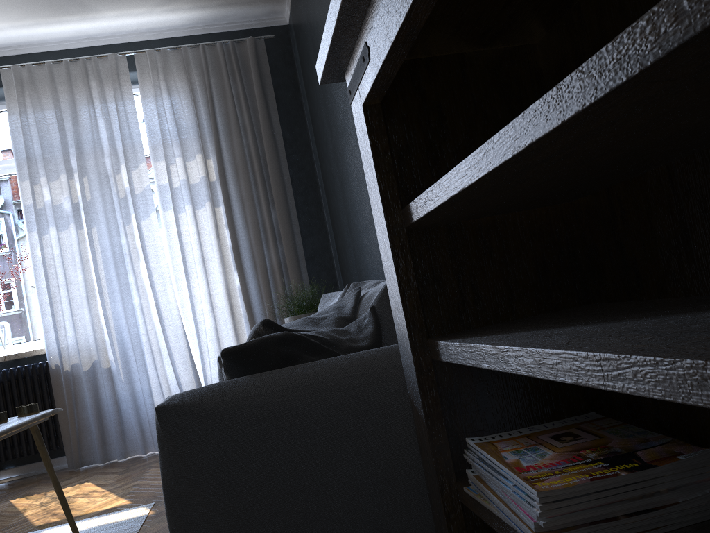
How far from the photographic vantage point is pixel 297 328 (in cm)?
164

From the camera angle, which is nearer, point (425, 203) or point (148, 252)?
point (425, 203)

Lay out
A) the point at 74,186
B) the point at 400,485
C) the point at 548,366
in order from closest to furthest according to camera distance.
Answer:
the point at 548,366 < the point at 400,485 < the point at 74,186

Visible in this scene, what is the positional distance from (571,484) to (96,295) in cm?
401

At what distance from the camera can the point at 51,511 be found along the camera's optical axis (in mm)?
3038

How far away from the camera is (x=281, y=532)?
1.13 m

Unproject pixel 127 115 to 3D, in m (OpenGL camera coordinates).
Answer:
(-1.60, 1.13, -4.32)

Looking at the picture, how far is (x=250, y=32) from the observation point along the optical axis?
471 cm

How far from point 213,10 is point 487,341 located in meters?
4.30

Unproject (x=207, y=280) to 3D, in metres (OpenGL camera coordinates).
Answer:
(-1.03, -0.03, -4.30)

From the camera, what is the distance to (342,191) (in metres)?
3.79

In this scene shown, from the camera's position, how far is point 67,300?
417 cm

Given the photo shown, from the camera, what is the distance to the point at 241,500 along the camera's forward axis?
43.7 inches

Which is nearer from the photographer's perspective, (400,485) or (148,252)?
(400,485)

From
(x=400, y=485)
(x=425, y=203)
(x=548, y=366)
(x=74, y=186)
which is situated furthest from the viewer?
(x=74, y=186)

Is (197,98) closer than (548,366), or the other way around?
(548,366)

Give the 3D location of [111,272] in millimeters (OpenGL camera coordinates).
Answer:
(-1676, 27, -4227)

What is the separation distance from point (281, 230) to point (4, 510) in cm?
236

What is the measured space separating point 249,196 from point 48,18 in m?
1.77

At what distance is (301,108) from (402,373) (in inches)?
151

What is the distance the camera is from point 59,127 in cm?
422

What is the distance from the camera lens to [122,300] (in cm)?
421

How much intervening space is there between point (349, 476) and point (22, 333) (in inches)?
162
